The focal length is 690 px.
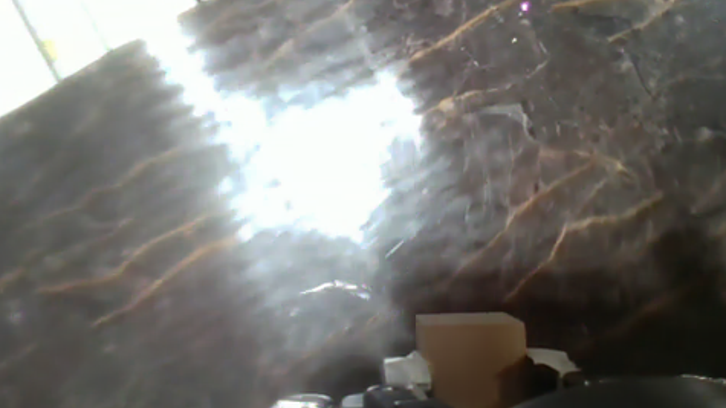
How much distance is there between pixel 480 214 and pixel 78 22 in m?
0.197

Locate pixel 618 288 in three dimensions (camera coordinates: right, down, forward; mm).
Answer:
(111, 37, 302)

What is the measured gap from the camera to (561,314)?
30.2 centimetres

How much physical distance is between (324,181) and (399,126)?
4.1 centimetres

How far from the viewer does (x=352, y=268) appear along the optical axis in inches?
11.92

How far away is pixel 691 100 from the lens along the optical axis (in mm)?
303

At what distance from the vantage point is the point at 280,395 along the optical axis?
0.302 metres

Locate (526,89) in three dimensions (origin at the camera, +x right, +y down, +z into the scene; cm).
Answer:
(7.1, -5.0, 30.3)

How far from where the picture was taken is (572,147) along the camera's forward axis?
30.3 cm

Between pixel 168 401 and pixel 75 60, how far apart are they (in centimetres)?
15.6

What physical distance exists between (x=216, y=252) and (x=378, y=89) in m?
0.101

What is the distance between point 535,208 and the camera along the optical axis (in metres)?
0.302

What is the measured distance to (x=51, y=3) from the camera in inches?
12.15

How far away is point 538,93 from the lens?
303 mm

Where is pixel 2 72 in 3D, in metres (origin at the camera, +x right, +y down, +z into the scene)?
(-0.160, -0.058, 0.307)

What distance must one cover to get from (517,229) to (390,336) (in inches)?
2.85

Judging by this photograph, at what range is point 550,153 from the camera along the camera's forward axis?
30.3 centimetres

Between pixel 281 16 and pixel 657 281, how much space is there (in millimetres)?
200
